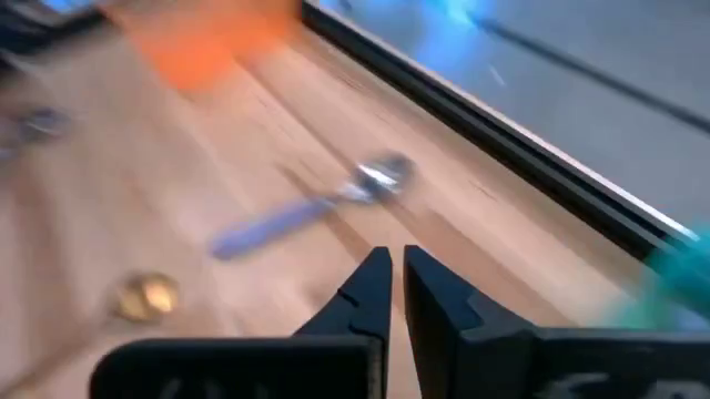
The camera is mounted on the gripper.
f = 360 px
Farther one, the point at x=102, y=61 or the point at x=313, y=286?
The point at x=102, y=61

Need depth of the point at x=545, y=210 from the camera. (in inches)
10.5 inches

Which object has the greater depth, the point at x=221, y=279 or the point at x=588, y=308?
The point at x=221, y=279

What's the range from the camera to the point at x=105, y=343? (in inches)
9.8 inches

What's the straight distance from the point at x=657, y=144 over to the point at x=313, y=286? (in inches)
60.1 inches

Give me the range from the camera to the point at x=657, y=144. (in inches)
50.6 inches

